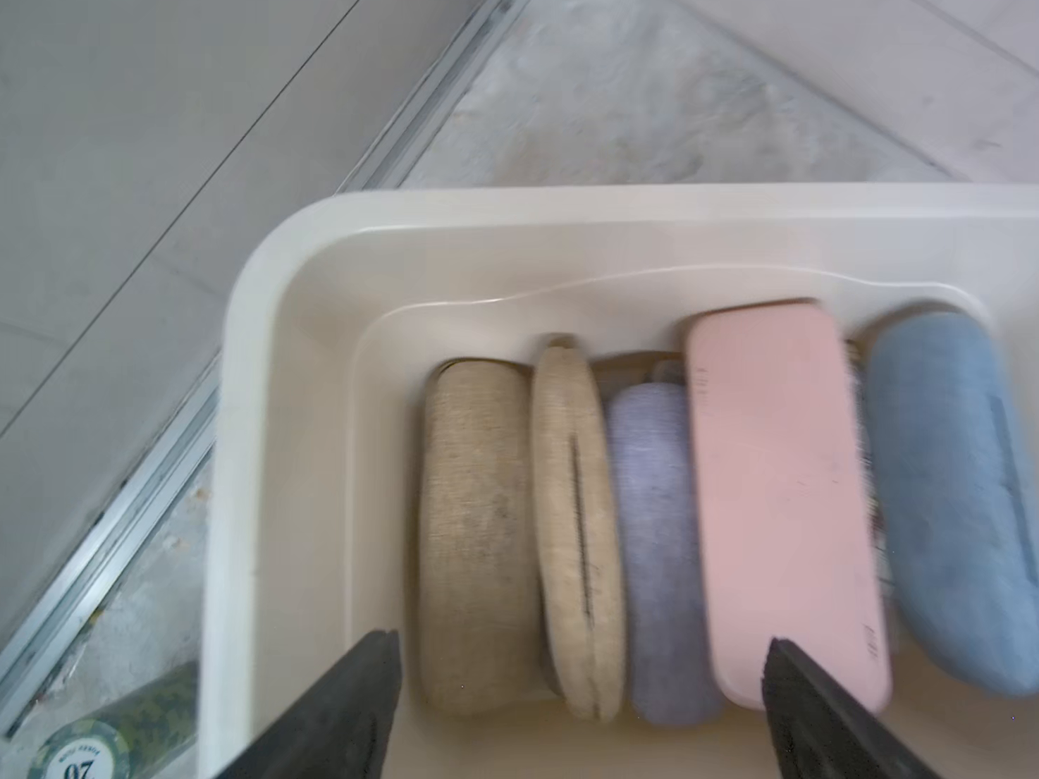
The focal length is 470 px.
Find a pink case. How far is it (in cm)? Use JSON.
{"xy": [787, 554], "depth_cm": 20.6}
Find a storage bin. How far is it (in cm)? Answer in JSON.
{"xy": [388, 283], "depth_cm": 17.7}
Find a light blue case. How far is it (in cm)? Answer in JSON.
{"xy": [975, 583], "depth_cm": 20.3}
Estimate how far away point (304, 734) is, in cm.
6.3
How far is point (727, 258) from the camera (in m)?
0.189
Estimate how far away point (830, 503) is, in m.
0.205
